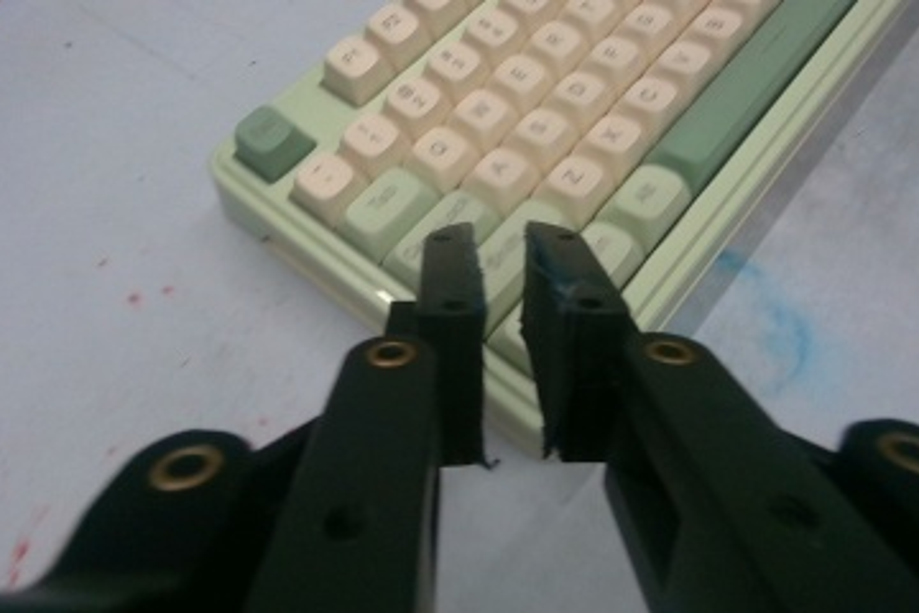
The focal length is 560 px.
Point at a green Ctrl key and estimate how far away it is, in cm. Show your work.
Location: (276, 146)
Endpoints: (251, 166), (288, 120)
Span in the image = sqrt((288 - 251)**2 + (166 - 120)**2) = 59 px
Physical span ~ 1.8 cm
Depth = focal length * physical span / span in the image = 560 * 1.8 / 59 = 17.1 cm
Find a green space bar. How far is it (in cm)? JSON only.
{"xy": [698, 146], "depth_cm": 15.4}
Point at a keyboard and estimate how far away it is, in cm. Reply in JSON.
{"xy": [606, 118], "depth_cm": 16.2}
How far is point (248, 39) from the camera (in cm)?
25.2
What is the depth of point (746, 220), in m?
0.174
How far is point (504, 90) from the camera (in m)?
0.172
